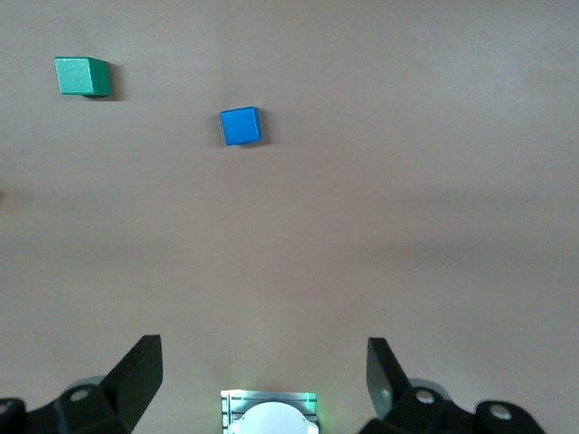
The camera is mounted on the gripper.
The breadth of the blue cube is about 55 mm.
